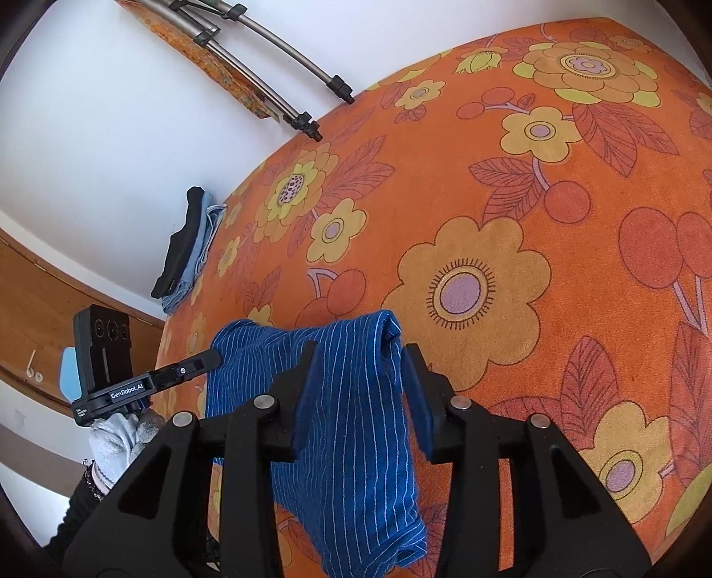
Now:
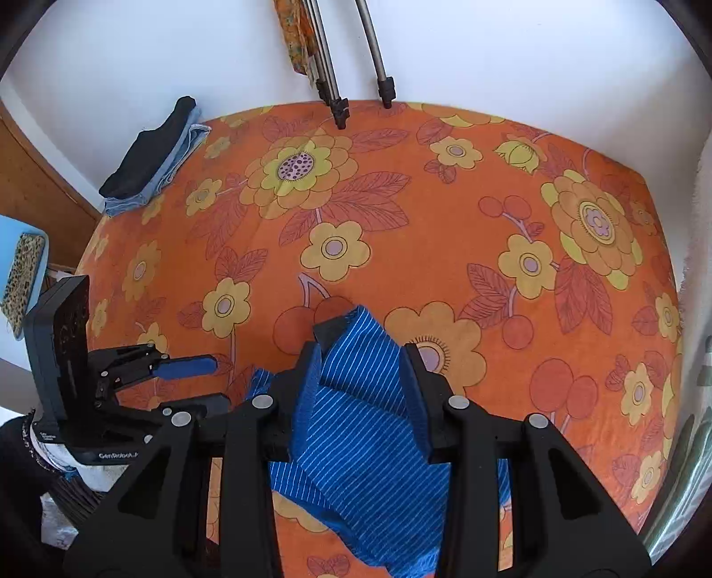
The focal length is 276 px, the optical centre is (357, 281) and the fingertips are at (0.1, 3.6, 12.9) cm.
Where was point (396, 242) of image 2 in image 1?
[387, 192]
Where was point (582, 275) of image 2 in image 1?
[605, 111]
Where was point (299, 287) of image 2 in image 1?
[309, 283]
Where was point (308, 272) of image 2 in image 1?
[314, 265]
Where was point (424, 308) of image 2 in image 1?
[437, 234]
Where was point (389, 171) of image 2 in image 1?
[365, 143]
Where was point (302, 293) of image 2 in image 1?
[313, 286]
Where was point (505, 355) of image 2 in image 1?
[567, 236]
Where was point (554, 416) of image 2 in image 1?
[680, 289]
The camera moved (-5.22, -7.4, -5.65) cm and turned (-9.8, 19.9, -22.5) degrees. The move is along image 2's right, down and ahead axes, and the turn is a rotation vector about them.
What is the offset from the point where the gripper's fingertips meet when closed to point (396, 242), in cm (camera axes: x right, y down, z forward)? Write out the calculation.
In image 1: (387, 192)
Lens distortion: small
With the camera's turn undone = (387, 192) rotated by (9.8, -19.9, 22.5) degrees = (335, 138)
Parallax in y = 138 - 242 = -104 px
Pixels from centre = 138 - 281 = -143 px
Depth = (focal length * move down - pixels from centre * move ahead) / parallax = (276 * (-7.4) - (-143) * (-5.65)) / (-104) = (-2042.4 - 807.95) / (-104) = -2850.35 / (-104) = 27.4 cm
Right of the camera = (x - centre x) * depth / focal length = (396 - 357) * 27.4 / 276 = 3.9 cm
Down from the camera = (y - centre y) * depth / focal length = (242 - 281) * 27.4 / 276 = -3.9 cm
Offset = (right, down, depth) - fingertips = (3.9, -3.9, 27.4) - (0.1, 3.6, 12.9) = (3.8, -7.5, 14.5) cm
Between the fingers? no
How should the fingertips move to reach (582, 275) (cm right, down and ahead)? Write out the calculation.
In image 1: (605, 111)
Lens distortion: too large to triangulate
Depth ≈ 21.9 cm
Right of the camera ≈ 23.9 cm
Down from the camera ≈ -0.6 cm
Offset = (right, down, depth) - fingertips = (23.9, -0.6, 21.9) - (0.1, 3.6, 12.9) = (23.8, -4.2, 9.0) cm
Between the fingers? no
